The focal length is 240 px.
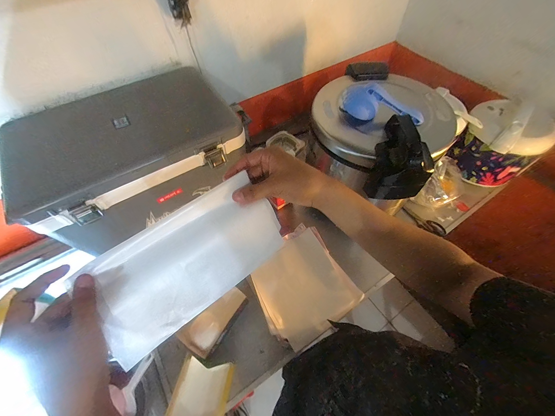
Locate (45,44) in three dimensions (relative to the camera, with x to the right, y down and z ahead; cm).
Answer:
(-52.5, -37.0, 53.6)

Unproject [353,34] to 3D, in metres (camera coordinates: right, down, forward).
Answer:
(0.328, -0.750, 1.027)

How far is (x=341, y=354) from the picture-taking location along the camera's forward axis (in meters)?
0.506

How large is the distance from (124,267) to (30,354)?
0.104 m

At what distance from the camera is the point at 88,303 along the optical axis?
0.871 feet

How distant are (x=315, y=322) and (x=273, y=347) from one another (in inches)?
5.16

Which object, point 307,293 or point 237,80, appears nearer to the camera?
point 307,293

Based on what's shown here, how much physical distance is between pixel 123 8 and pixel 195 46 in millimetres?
183

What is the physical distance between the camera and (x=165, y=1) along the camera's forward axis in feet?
1.931

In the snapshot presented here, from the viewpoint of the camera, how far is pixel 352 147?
57.2cm

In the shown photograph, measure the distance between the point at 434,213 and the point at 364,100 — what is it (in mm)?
520

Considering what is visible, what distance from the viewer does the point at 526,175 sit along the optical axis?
3.115 feet

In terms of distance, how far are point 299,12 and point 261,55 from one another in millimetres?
182

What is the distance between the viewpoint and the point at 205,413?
582mm

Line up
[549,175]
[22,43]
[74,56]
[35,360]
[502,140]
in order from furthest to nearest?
[549,175]
[502,140]
[74,56]
[22,43]
[35,360]

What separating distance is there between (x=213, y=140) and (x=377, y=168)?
0.392 metres

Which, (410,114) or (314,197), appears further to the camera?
(410,114)

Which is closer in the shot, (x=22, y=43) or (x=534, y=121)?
(x=22, y=43)

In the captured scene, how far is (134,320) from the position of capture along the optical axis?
0.281 metres

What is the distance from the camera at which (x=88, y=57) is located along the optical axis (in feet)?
1.929

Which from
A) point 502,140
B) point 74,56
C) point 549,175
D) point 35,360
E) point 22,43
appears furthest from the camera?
point 549,175

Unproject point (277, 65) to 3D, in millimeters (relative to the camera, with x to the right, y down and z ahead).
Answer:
(-2, -532, 888)

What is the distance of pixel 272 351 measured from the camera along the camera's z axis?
2.089ft
